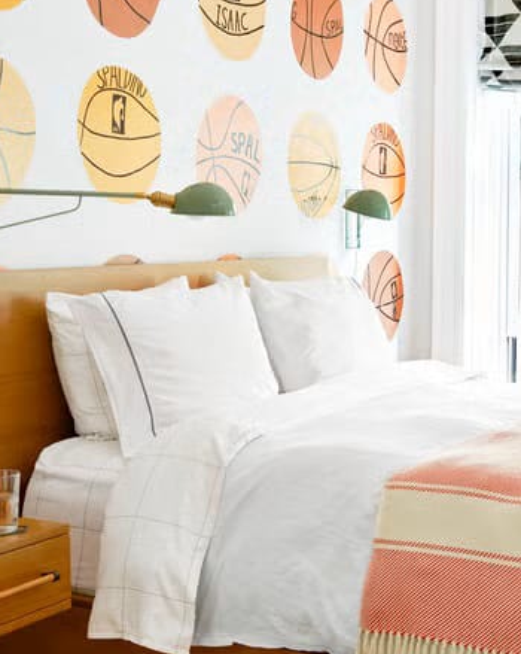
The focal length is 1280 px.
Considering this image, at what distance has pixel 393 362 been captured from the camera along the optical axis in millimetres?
3808

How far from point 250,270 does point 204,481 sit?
1268 millimetres

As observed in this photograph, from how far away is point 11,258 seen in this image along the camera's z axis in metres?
2.96

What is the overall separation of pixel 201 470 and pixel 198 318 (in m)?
0.59

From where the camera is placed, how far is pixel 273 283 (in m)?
3.62

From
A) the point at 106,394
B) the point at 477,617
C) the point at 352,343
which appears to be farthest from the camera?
the point at 352,343

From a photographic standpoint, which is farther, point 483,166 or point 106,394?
point 483,166

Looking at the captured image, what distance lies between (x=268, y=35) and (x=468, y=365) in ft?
5.29

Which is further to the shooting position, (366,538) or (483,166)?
(483,166)

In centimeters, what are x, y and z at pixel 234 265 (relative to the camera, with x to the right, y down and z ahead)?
(-7, -17, 369)

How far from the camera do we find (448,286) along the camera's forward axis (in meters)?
4.91

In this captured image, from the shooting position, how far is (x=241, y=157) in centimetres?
382

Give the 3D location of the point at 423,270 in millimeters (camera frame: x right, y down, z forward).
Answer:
(632, -219, 4949)

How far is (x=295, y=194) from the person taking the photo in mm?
4129

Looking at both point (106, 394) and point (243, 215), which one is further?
point (243, 215)

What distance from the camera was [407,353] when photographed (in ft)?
16.2

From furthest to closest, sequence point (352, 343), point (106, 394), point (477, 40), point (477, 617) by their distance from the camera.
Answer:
point (477, 40), point (352, 343), point (106, 394), point (477, 617)

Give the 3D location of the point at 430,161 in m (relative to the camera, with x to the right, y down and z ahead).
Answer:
(0.66, -0.64, 4.92)

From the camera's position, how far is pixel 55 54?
308 cm

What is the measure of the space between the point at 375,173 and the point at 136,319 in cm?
188

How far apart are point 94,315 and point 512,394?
1179 millimetres

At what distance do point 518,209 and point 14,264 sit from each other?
254cm

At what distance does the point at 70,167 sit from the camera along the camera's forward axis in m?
3.14
